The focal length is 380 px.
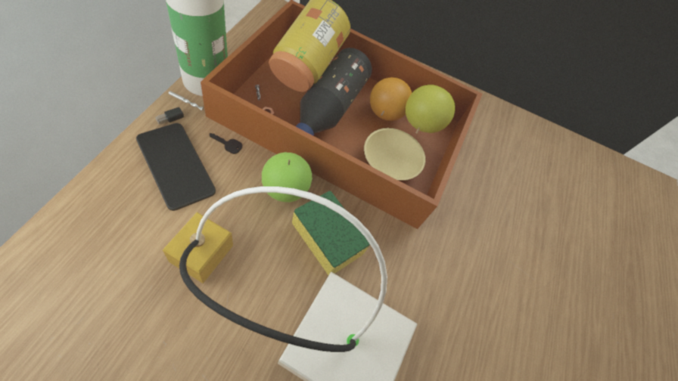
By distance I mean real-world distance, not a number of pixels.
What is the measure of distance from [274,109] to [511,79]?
0.632m

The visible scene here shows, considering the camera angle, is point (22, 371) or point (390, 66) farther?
point (390, 66)

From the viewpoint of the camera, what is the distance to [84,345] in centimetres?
42.2

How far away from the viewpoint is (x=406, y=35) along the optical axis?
38.10 inches

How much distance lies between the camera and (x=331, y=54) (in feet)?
1.949

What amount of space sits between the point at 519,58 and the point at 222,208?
0.769m

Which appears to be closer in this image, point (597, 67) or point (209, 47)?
point (209, 47)

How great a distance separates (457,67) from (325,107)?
1.792 ft

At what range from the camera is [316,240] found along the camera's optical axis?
0.495m

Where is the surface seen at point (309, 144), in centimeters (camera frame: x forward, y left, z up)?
(54.2, 4.3, 6.6)

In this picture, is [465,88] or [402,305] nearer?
[402,305]

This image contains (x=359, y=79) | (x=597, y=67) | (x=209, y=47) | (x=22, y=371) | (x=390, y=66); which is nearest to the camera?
(x=22, y=371)

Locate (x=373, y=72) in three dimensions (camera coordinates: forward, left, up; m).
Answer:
(0.716, -0.065, 0.222)

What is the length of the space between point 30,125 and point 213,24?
0.464m

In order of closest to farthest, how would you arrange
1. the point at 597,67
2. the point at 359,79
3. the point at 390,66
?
the point at 359,79 → the point at 390,66 → the point at 597,67

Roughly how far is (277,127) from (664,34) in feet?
2.572

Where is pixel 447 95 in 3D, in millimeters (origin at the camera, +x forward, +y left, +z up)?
(586, -167, 146)

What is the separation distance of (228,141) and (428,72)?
1.182 feet

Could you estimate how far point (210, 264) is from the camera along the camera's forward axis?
1.523ft

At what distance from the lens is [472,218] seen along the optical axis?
61.0 centimetres

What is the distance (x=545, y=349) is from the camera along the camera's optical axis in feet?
1.713

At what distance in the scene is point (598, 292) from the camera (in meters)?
0.585

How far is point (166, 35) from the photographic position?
3.169 feet
